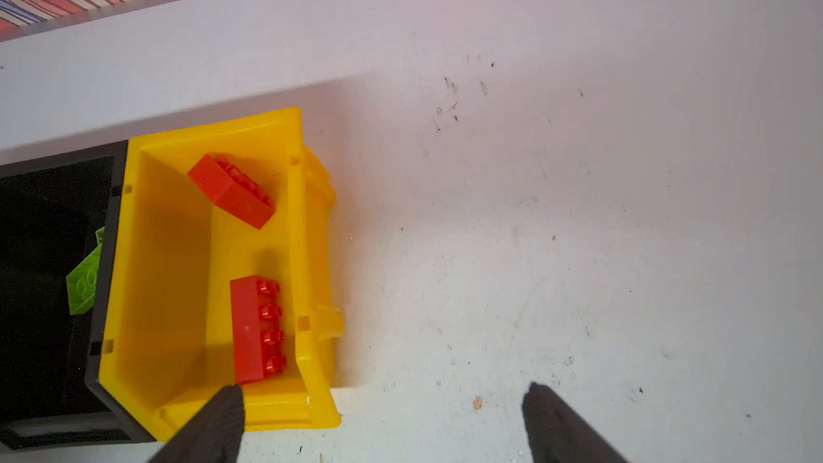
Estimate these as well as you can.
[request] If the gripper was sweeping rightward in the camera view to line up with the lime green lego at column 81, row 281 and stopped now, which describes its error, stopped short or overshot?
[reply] overshot
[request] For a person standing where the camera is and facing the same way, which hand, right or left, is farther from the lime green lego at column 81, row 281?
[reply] right
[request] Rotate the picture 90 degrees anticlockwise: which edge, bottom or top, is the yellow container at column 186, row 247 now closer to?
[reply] bottom
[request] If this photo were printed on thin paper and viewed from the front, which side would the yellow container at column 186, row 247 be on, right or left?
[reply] left
